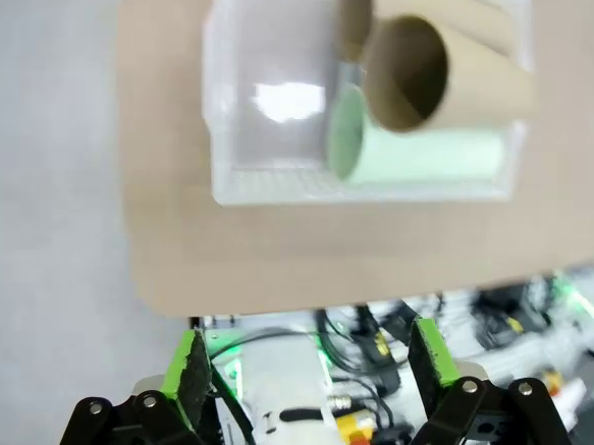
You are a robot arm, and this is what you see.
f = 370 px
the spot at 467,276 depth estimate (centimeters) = 46
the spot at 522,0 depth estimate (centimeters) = 33
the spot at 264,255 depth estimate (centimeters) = 40
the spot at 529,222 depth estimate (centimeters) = 45
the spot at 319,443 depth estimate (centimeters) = 41
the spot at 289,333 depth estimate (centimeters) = 59
